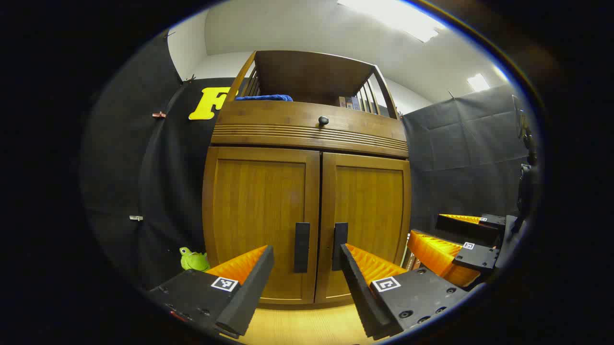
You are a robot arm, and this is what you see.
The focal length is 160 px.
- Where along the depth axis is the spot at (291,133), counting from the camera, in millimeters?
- 364 millimeters
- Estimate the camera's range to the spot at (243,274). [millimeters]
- 82 millimeters
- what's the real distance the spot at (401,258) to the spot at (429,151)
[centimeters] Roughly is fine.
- 91 centimeters
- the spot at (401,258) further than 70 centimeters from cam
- no
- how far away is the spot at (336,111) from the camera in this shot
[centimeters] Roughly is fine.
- 39 centimeters
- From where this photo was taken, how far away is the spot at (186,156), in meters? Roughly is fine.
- 0.67 meters
